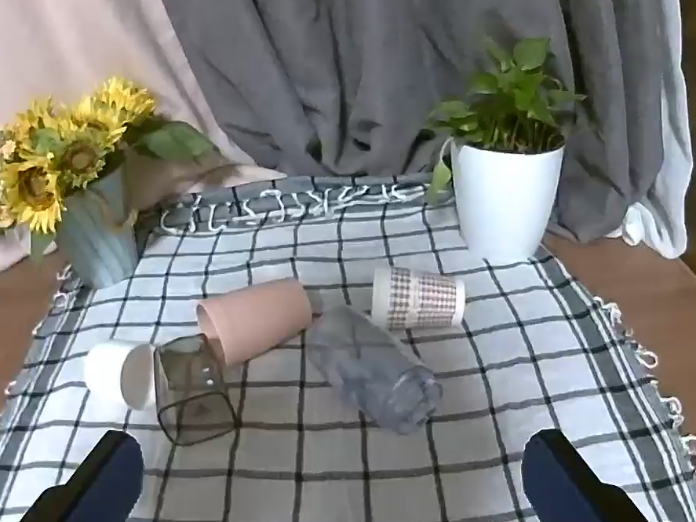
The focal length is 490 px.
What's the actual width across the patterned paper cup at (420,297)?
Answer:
0.056 metres
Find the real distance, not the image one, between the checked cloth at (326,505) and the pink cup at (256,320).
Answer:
0.193 metres
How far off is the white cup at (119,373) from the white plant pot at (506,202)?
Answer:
0.455 metres
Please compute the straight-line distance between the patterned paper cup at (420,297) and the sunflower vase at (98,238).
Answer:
0.427 metres
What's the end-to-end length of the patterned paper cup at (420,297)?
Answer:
0.095 metres
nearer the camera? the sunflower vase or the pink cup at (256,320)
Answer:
the pink cup
